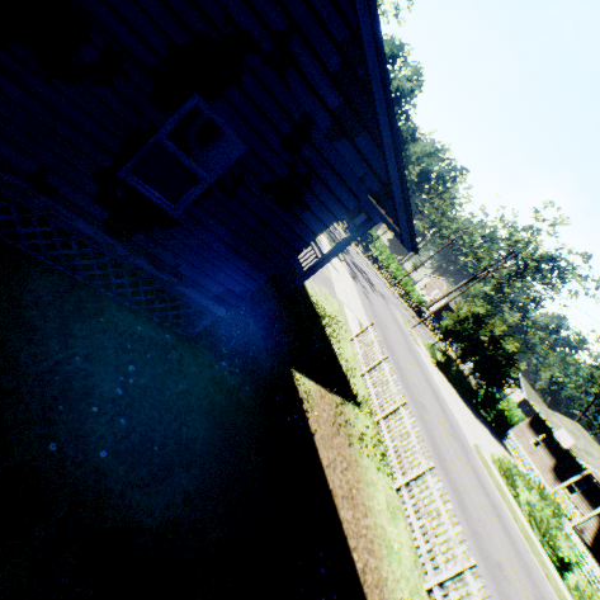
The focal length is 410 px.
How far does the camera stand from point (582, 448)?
38.1 metres

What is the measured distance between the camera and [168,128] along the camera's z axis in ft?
17.4

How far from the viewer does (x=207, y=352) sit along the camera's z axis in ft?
27.2

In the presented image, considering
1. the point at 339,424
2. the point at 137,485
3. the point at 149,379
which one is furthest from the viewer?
the point at 339,424

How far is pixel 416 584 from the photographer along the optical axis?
9273mm

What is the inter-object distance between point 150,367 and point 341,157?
4566 mm

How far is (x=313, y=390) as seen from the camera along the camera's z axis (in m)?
11.5

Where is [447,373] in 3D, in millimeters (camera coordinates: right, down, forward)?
(14184, 6982, 39977)

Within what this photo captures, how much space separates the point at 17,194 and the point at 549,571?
25.7 metres

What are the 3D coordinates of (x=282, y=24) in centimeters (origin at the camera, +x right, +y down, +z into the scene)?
(-23, -345, 486)

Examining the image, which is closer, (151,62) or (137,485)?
(151,62)

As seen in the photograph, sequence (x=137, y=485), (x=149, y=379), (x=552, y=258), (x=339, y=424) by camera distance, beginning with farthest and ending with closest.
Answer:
(x=552, y=258), (x=339, y=424), (x=149, y=379), (x=137, y=485)

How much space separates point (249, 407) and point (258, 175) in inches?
181

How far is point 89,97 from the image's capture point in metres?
4.82

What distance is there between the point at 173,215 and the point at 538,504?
27075 mm

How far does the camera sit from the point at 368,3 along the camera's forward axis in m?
4.46

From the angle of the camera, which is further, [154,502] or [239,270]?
[239,270]

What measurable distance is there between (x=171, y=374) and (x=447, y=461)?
50.5 feet

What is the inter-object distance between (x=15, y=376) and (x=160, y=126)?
354cm

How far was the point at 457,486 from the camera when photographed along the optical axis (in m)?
17.0

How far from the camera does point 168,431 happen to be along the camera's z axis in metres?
6.10

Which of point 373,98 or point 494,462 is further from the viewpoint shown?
point 494,462

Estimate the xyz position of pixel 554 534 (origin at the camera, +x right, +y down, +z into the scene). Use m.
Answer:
(13.34, 12.21, 22.31)
